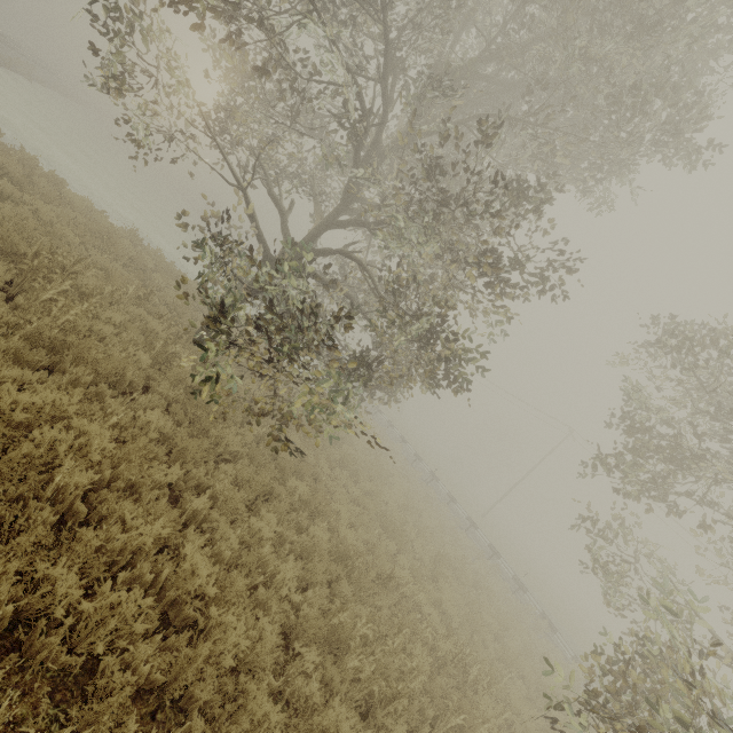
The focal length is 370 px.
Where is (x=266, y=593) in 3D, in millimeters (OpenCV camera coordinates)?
(-1456, 3303, 5324)

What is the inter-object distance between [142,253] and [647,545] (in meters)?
18.7

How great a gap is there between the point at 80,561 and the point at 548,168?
1175 cm

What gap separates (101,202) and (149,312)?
11.2 m

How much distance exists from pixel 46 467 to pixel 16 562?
4.39 ft

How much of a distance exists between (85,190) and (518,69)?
1778cm

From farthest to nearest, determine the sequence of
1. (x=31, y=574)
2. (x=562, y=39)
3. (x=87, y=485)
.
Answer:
(x=562, y=39) → (x=87, y=485) → (x=31, y=574)

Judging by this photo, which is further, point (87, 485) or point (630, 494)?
point (630, 494)

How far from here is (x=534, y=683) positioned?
11.3 m

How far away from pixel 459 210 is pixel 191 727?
7407 millimetres

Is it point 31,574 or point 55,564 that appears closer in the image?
point 31,574

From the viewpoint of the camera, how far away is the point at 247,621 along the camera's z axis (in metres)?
4.44

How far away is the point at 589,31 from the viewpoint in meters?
7.64

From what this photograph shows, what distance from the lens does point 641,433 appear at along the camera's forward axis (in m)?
9.66

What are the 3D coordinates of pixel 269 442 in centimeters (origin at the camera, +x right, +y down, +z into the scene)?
(-168, 132, 638)

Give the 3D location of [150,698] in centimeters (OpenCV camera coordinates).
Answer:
(-198, 305, 337)

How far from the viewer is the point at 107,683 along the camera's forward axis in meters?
3.21

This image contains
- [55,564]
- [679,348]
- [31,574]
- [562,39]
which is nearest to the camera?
[31,574]

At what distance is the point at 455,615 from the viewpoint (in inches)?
380

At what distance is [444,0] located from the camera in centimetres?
787

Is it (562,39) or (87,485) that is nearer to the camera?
(87,485)

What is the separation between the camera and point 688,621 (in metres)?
9.55
